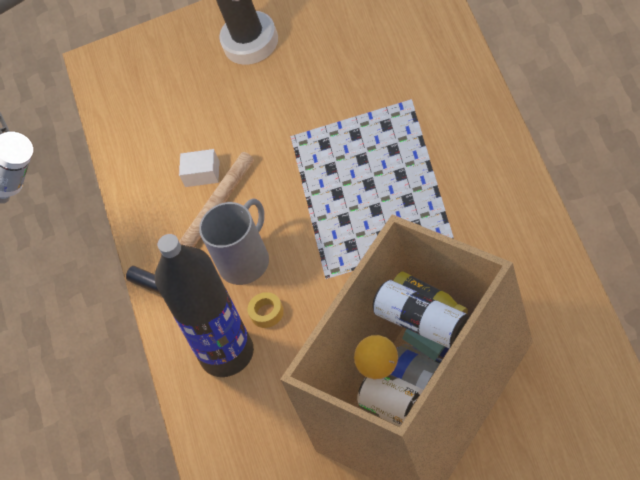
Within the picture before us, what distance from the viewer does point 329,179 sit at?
2.94m

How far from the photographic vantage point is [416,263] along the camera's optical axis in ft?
8.75

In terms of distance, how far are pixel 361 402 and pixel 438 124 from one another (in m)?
0.58

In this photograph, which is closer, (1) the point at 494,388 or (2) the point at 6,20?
(1) the point at 494,388

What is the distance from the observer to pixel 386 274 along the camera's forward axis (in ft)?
8.64

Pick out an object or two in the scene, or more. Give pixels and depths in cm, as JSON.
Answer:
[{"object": "jar", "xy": [388, 398], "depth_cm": 254.7}]

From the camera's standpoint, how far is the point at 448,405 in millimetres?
2497

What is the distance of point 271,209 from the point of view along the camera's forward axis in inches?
115.51

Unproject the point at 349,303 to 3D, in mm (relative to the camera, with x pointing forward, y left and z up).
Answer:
(2566, -42, -90)

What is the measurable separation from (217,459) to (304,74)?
72.7 cm

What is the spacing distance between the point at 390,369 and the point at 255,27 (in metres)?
0.80

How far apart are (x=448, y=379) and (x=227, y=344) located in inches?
15.75

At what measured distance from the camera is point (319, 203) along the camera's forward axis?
291.9cm

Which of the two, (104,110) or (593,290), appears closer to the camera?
(593,290)

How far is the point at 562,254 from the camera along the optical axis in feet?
9.06

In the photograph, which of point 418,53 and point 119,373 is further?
point 119,373

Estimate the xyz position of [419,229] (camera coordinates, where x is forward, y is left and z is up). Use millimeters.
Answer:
(2577, -142, 15)

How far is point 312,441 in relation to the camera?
263.8 cm
